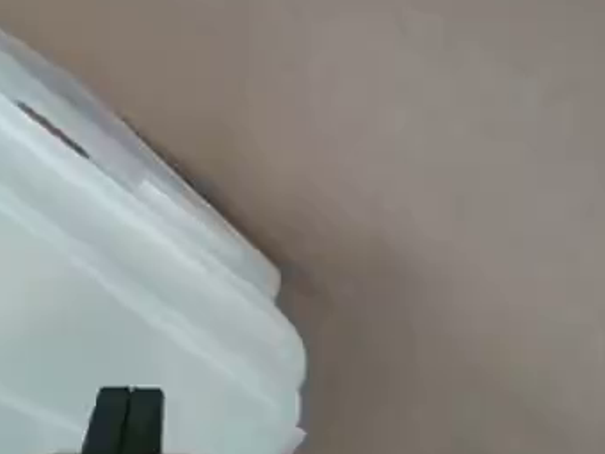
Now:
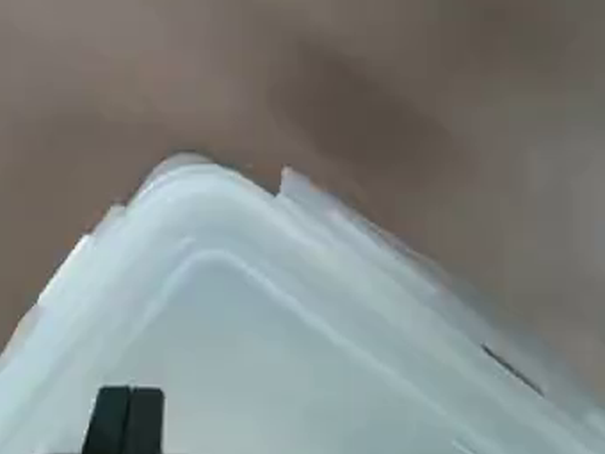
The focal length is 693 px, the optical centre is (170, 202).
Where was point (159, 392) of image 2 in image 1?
on the gripper
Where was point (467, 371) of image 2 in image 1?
out of view
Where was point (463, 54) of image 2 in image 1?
out of view
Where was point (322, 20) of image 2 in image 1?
out of view
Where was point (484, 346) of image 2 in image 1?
[22, 103]
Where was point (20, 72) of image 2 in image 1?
out of view
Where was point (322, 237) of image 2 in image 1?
out of view
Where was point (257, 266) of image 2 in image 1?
out of view
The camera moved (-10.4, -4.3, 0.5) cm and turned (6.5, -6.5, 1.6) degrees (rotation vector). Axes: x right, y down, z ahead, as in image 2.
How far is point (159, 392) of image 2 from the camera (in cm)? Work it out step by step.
Match in image 1: it moves with the camera, so can't triangulate
Estimated depth ≈ 14.7 cm
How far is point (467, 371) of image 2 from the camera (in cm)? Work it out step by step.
Match in image 1: out of view, so can't triangulate
Estimated depth ≈ 17.7 cm
